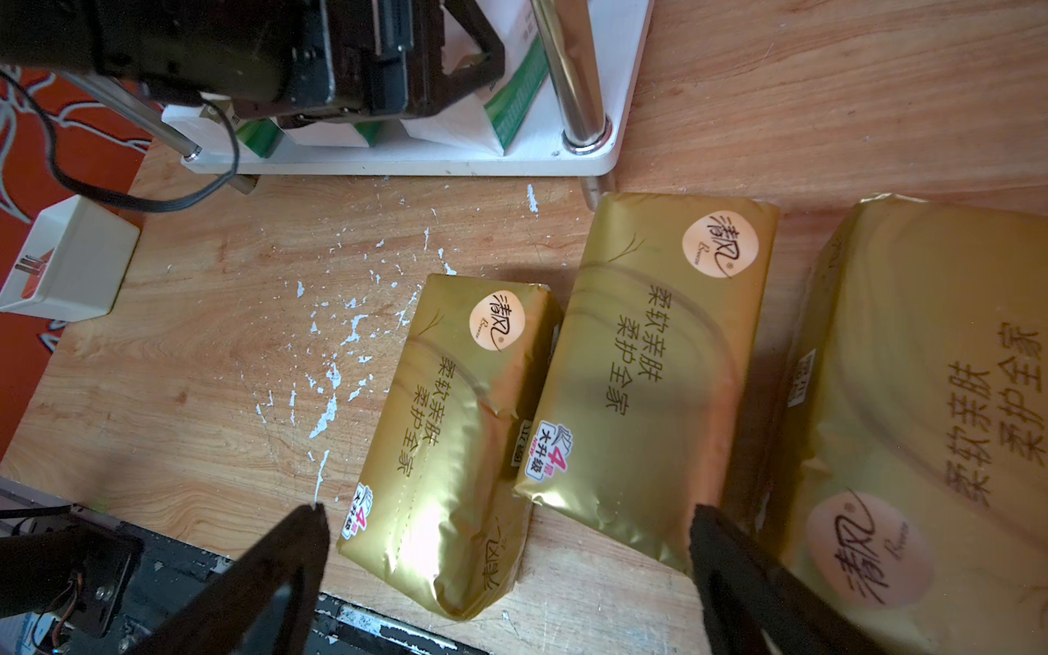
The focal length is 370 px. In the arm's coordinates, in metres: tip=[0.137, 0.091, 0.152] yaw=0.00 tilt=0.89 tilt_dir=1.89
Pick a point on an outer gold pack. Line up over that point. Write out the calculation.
Outer gold pack: pixel (434, 528)
Spot straight below the gripper: (573, 507)
Offset right in the picture ≈ -0.065 m
Offset up in the picture ≈ -0.010 m
Picture right, in the arm's axes = (cos(yaw), sin(yaw)) = (cos(0.00), sin(0.00)) = (1.000, 0.000)
Picture up, in the arm's axes = (-sin(yaw), cos(yaw)) = (0.000, 1.000)
Move = offset right * picture right + offset up * picture up = -0.065 * (1.000, 0.000) + (-0.010) * (0.000, 1.000) = (-0.065, -0.010) m
Target = tip + move = (0.137, 0.091) + (-0.065, -0.010) = (0.072, 0.081) m
Length of the move = sqrt((-0.065)^2 + (-0.010)^2) = 0.066 m
Lined up already (within 0.02 m)? 0.066 >= 0.02, so no
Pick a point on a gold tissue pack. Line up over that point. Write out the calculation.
Gold tissue pack: pixel (904, 517)
Spot straight below the gripper: (573, 507)
Offset right in the picture ≈ 0.109 m
Offset up in the picture ≈ 0.002 m
Picture right, in the arm's axes = (cos(yaw), sin(yaw)) = (cos(0.00), sin(0.00)) = (1.000, 0.000)
Picture up, in the arm's axes = (-sin(yaw), cos(yaw)) = (0.000, 1.000)
Move = offset right * picture right + offset up * picture up = 0.109 * (1.000, 0.000) + 0.002 * (0.000, 1.000) = (0.109, 0.002) m
Target = tip + move = (0.137, 0.091) + (0.109, 0.002) = (0.246, 0.093) m
Length of the move = sqrt(0.109^2 + 0.002^2) = 0.109 m
Lined up already (within 0.02 m)? 0.109 >= 0.02, so no
